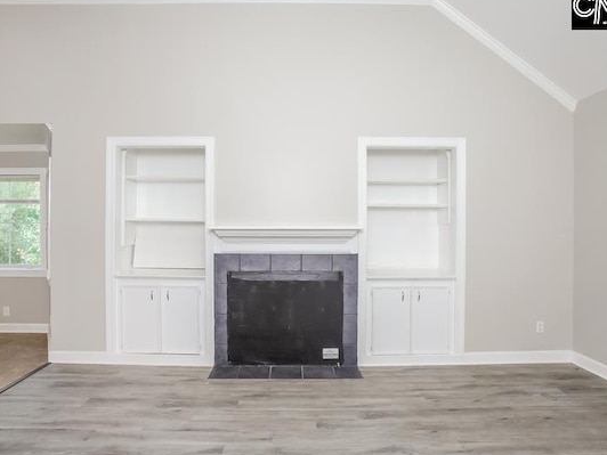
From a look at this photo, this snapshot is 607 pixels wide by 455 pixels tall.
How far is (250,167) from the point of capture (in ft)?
12.6

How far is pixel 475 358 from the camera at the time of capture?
3927mm

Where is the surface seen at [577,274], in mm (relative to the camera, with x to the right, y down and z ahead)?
(2595, 443, 3939)

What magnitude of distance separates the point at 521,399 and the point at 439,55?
308cm

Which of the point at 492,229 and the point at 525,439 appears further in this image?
the point at 492,229

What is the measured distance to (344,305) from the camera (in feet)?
12.5

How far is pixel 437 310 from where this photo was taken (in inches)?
155

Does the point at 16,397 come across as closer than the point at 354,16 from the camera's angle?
Yes

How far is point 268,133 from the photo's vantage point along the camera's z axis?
3.86 m

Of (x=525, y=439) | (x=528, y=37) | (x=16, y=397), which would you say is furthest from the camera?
(x=528, y=37)

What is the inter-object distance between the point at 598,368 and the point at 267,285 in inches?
119

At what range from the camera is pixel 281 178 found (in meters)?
3.86

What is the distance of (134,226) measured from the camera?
4.16m

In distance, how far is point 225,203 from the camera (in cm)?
384

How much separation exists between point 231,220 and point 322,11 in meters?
2.17

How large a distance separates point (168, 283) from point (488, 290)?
307cm

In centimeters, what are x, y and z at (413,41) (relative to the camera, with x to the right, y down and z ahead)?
(105, -177, 392)

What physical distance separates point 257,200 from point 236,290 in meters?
0.87

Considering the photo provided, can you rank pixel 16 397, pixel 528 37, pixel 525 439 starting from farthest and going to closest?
pixel 528 37 → pixel 16 397 → pixel 525 439

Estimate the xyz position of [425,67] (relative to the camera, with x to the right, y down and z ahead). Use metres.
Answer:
(1.15, -1.52, 3.92)

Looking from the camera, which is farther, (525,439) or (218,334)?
(218,334)

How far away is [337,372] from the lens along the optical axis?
3.65 m

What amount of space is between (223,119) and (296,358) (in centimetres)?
235
